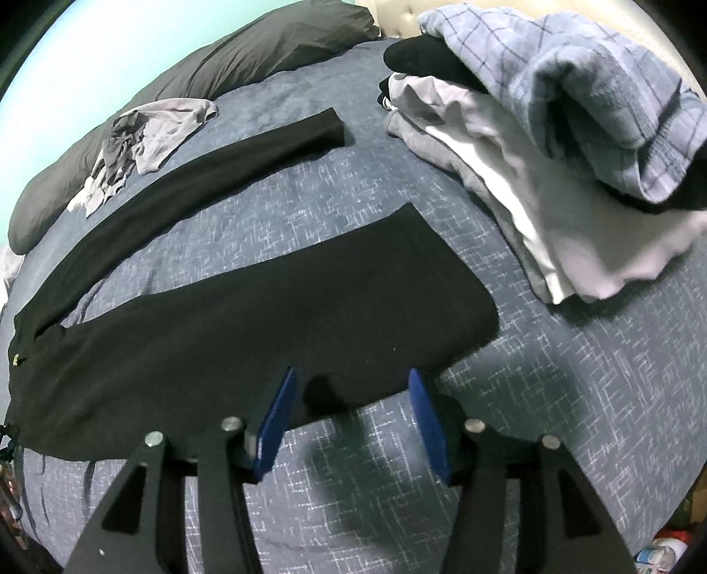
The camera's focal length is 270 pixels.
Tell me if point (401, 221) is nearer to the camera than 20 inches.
yes

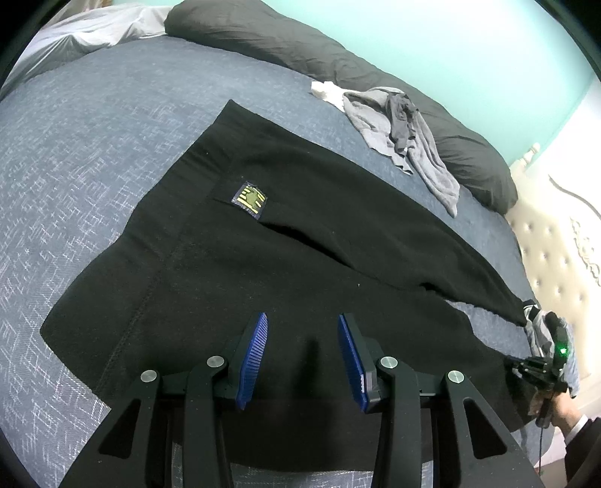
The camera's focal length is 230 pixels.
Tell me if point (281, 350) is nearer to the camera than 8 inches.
yes

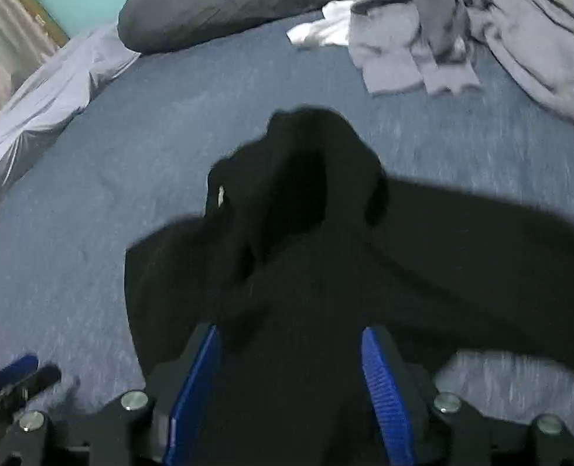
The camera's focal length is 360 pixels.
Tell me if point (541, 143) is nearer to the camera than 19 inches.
yes

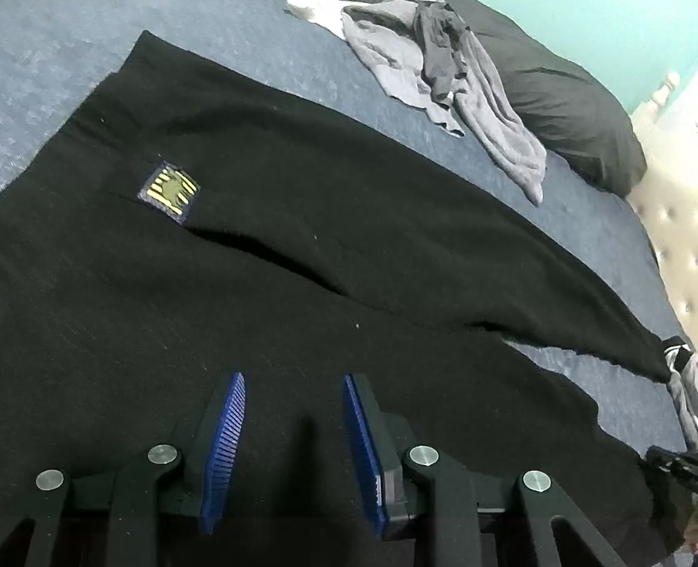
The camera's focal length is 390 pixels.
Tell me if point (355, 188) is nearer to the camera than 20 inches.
yes

